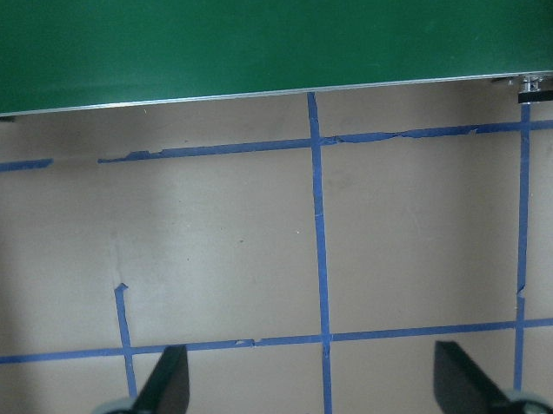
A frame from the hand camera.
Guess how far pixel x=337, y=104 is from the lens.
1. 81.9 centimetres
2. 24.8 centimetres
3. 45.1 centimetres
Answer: 3.
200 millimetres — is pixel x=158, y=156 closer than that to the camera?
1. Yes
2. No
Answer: 2.
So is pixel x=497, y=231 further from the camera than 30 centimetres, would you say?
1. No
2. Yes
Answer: 2.
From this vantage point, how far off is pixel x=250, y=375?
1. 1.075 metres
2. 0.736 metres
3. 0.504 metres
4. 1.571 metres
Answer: 3.
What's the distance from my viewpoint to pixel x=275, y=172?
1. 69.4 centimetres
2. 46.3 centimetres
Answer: 2.
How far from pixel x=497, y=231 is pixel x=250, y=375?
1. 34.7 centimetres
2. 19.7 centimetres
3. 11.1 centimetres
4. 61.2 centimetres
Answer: 1.
